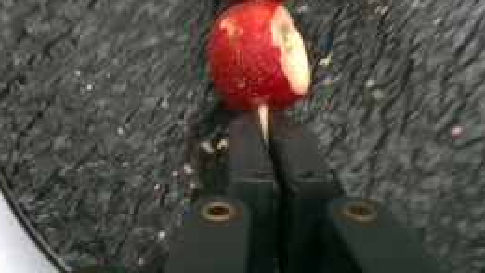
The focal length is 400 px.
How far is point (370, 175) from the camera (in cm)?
13.4
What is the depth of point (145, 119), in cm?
13.2
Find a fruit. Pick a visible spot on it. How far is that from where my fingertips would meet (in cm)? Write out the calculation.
Where the fingertips would meet: pixel (258, 147), depth ≈ 11.2 cm
Fruit: pixel (257, 62), depth ≈ 9.9 cm
Forward = object depth - fingertip depth = 9.9 - 11.2 = -1.3 cm
Right of the fingertips ≈ -0.1 cm
Down from the fingertips ≈ -2.2 cm
Distance = √(forward² + right² + down²) = √((-1.3)² + (-0.1)² + (-2.2)²) = 2.6 cm
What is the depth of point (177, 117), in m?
0.135
